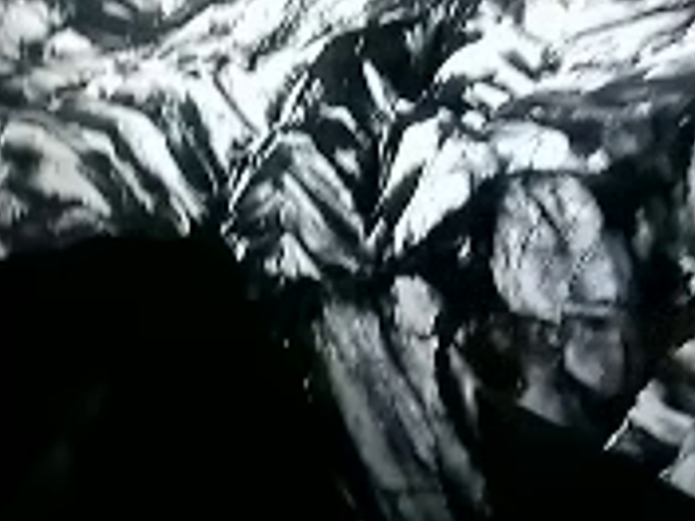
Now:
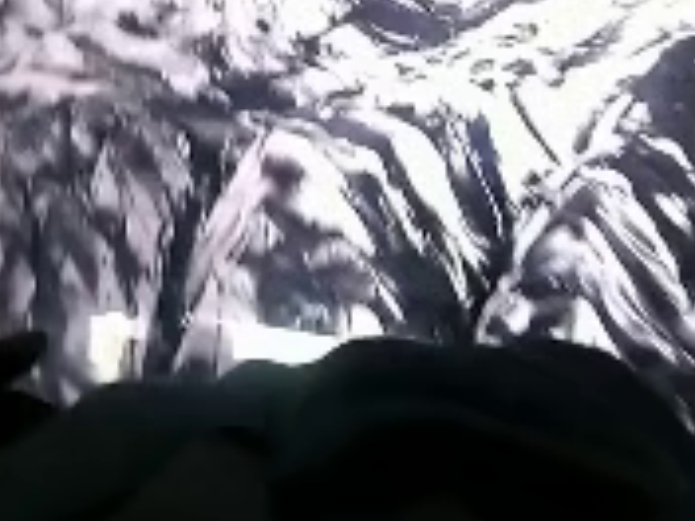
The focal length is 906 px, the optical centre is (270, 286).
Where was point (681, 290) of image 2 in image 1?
[358, 220]
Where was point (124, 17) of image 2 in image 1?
out of view
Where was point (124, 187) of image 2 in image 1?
out of view
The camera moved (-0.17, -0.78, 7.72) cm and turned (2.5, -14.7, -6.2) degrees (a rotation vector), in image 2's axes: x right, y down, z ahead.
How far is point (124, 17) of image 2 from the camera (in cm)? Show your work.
In image 1: out of view, so can't triangulate
Estimated depth ≈ 53.6 cm
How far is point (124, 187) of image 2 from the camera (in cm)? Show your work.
In image 1: out of view, so can't triangulate
Estimated depth ≈ 53.0 cm
